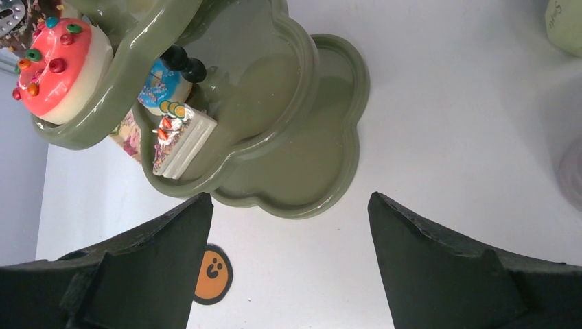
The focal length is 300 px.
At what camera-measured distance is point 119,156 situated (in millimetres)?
586

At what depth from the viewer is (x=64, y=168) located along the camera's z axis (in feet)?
2.225

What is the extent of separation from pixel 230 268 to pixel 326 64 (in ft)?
1.005

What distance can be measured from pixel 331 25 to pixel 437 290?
0.401 metres

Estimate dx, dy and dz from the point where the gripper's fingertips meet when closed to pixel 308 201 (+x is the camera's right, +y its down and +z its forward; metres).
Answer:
(0.020, 0.028, 0.217)

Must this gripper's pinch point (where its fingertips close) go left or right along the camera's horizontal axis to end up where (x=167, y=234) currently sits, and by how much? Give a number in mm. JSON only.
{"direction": "left", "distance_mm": 39}

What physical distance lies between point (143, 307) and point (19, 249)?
2.893 feet

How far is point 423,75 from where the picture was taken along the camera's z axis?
0.337 m

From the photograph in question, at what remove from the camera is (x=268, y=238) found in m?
0.389

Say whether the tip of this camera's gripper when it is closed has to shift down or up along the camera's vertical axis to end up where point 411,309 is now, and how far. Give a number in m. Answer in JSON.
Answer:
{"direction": "down", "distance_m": 0.031}

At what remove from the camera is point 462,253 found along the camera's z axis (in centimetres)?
7.3

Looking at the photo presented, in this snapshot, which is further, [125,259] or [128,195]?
[128,195]

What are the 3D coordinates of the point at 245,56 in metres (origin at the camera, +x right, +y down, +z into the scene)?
(-0.047, -0.106, 0.289)

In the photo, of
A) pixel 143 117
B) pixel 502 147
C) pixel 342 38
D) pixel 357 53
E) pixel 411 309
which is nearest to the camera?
pixel 411 309

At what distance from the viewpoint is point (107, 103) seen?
16.6 centimetres

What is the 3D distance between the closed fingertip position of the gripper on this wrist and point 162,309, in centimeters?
7.6

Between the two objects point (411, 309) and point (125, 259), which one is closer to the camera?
point (125, 259)

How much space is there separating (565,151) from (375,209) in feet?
0.802

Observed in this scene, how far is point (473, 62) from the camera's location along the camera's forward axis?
0.315 meters

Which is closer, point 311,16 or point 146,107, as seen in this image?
point 146,107

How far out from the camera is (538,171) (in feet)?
0.884

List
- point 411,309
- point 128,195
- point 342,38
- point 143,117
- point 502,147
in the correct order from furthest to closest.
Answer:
point 128,195, point 342,38, point 143,117, point 502,147, point 411,309

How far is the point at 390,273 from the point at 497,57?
0.299 meters

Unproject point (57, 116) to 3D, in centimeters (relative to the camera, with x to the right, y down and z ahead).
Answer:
(-14.1, -2.9, 17.5)

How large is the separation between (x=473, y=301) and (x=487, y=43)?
0.339m

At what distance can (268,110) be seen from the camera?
0.261m

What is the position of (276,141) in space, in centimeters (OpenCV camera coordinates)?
(-1.4, -1.9, 24.7)
